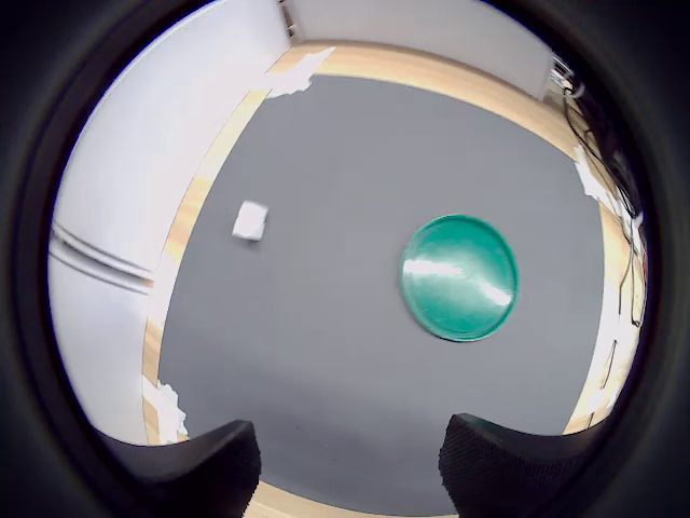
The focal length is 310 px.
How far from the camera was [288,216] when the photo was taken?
8.66 inches

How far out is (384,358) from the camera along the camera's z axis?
189 millimetres

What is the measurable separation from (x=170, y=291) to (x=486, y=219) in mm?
263

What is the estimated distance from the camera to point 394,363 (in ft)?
0.615

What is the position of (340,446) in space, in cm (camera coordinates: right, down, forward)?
(-0.6, 12.5, 17.7)

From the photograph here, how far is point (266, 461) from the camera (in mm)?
178

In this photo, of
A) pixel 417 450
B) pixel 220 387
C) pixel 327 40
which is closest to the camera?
pixel 417 450

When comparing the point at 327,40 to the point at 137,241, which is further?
the point at 327,40

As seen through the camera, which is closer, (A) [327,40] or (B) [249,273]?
(B) [249,273]

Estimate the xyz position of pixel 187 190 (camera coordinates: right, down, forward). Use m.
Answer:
(-0.154, -0.074, 0.242)

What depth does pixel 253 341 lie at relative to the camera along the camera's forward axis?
7.93 inches

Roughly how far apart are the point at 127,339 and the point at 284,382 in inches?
6.27

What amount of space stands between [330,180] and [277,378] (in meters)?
0.148

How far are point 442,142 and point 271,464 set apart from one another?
0.297m

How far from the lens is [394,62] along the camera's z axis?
0.841ft

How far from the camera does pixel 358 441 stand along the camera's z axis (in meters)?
0.176

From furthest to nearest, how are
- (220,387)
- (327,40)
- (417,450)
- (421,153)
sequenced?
(327,40) > (421,153) > (220,387) > (417,450)

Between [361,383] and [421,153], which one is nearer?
[361,383]

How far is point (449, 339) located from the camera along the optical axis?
183 millimetres

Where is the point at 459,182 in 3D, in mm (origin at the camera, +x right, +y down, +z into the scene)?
(85, -65, 211)

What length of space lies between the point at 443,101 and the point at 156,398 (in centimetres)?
40.4

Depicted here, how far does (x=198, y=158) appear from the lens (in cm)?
24.1

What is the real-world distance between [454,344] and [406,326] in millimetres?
35
